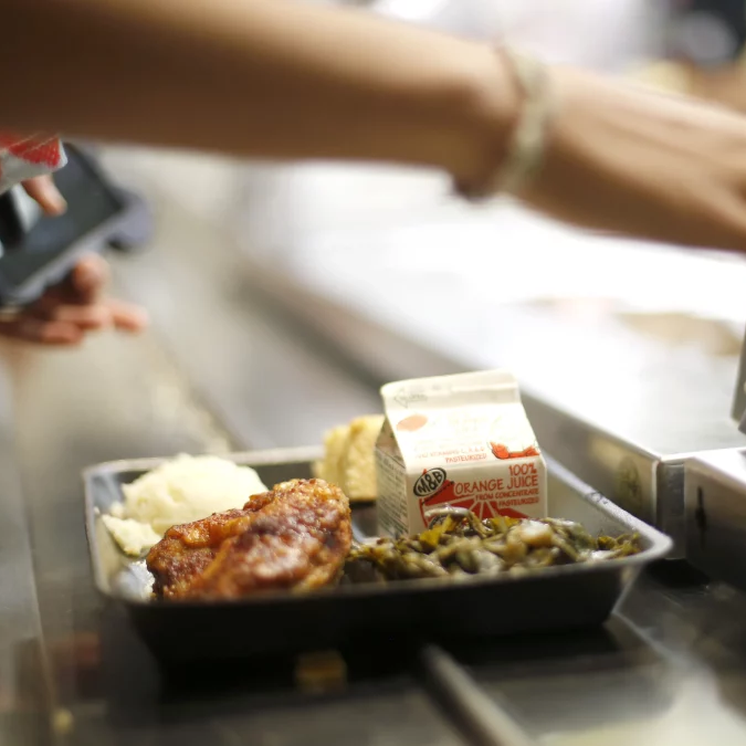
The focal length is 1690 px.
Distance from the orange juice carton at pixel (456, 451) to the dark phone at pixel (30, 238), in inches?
Just about 22.5 inches.
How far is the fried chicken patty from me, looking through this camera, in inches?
27.4 inches, roughly.
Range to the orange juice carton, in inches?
It's about 30.6 inches away.
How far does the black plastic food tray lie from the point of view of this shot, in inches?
The black plastic food tray sits about 26.6 inches away.
